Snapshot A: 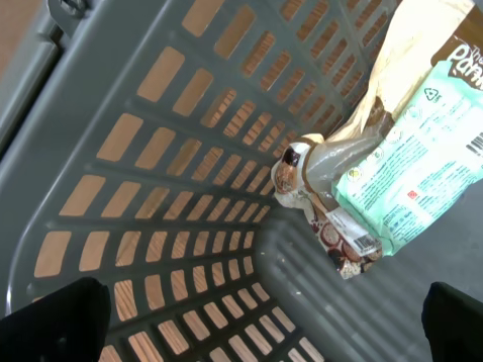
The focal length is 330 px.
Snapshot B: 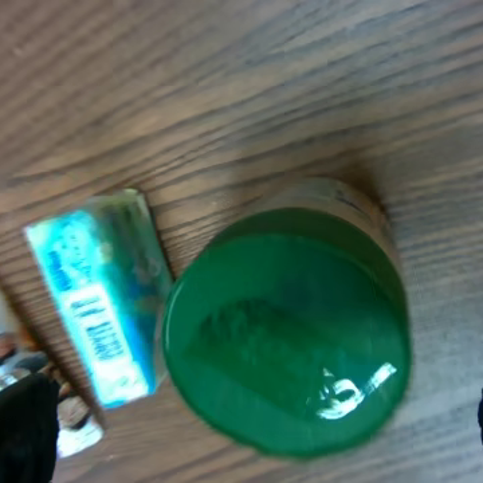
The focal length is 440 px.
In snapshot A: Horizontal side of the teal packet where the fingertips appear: left
